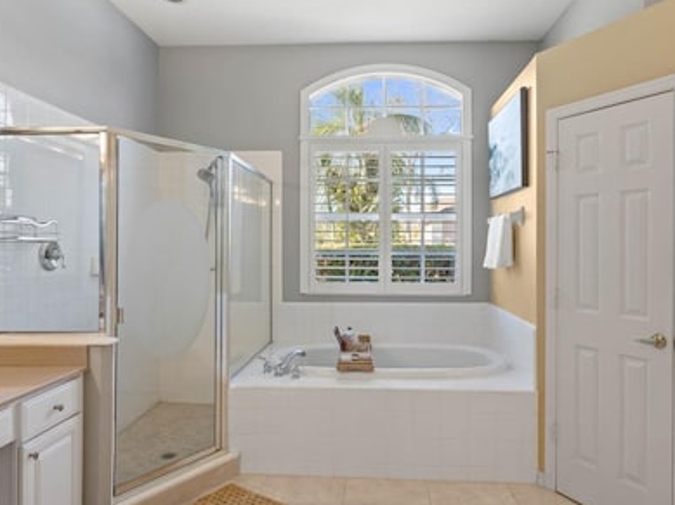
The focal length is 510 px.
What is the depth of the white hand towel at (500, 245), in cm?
335.5
